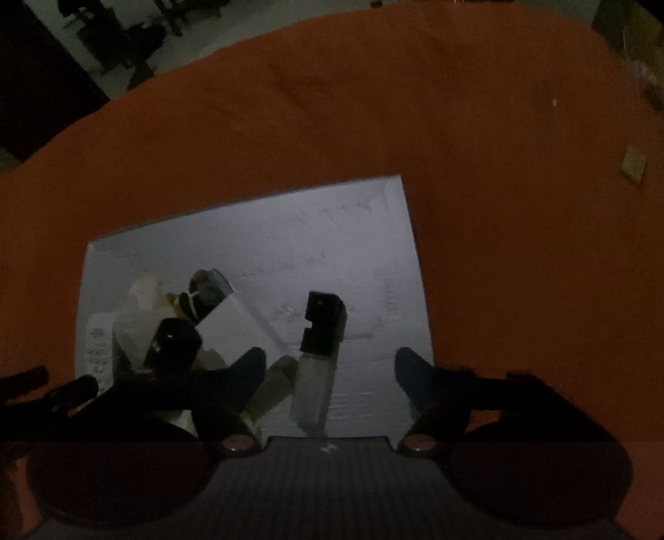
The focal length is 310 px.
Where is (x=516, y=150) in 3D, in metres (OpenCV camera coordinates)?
(0.191, -0.142, 0.267)

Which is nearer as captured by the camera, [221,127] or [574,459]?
[574,459]

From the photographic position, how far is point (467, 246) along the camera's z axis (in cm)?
24.9

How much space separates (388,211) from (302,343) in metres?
0.124

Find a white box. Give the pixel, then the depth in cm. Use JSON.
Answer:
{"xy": [233, 327], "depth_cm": 20.2}

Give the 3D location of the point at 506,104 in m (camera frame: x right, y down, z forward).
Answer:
(0.205, -0.216, 0.286)

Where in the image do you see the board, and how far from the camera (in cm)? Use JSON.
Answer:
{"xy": [332, 232], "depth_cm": 24.3}

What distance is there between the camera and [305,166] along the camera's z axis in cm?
29.6

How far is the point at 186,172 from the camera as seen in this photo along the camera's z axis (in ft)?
1.067

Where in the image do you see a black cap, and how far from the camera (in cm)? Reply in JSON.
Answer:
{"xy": [319, 332], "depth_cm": 21.6}

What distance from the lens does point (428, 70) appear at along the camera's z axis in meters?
0.316

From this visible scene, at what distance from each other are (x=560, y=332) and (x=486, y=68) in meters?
0.346

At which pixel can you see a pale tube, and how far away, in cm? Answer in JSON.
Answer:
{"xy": [273, 386], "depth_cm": 20.7}

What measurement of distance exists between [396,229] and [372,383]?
118 millimetres

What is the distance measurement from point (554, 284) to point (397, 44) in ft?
1.236

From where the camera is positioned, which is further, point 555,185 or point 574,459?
point 555,185

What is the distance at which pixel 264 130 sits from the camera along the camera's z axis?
1.058ft

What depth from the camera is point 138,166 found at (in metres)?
0.348

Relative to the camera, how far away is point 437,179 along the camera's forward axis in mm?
270

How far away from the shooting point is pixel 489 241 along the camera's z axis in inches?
9.73

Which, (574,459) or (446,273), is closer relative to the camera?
(574,459)
